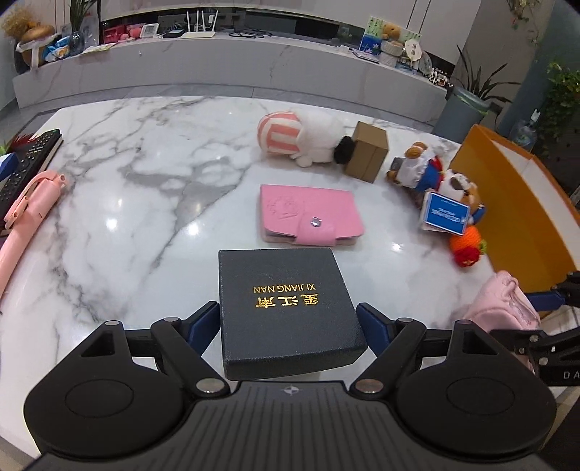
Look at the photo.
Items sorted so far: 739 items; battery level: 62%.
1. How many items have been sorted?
739 items
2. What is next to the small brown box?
A white and pink striped plush toy is next to the small brown box.
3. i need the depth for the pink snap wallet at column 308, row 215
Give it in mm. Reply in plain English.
Along the camera's viewing axis, the pink snap wallet at column 308, row 215 is 258 mm out.
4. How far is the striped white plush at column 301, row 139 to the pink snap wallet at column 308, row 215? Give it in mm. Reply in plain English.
The straight-line distance between the striped white plush at column 301, row 139 and the pink snap wallet at column 308, row 215 is 103 mm.
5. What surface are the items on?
A white marble tabletop
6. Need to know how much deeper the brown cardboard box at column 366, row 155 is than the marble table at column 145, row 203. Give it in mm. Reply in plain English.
Seen from the camera, the brown cardboard box at column 366, row 155 lies further off than the marble table at column 145, row 203 by about 55 mm.
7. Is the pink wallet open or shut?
Shut
